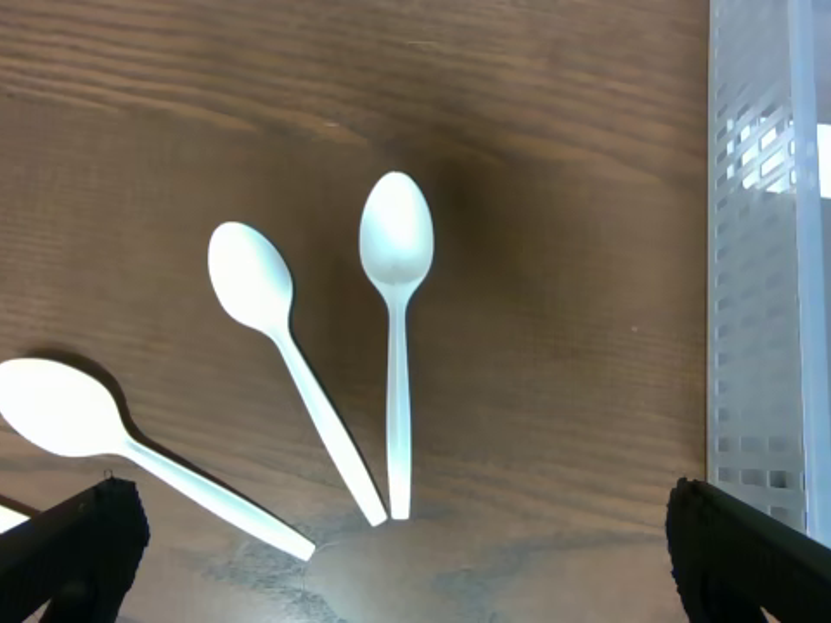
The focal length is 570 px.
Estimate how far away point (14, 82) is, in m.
0.307
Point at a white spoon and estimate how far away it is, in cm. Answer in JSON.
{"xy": [397, 225], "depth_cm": 28.5}
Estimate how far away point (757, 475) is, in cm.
22.4
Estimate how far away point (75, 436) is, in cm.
26.2
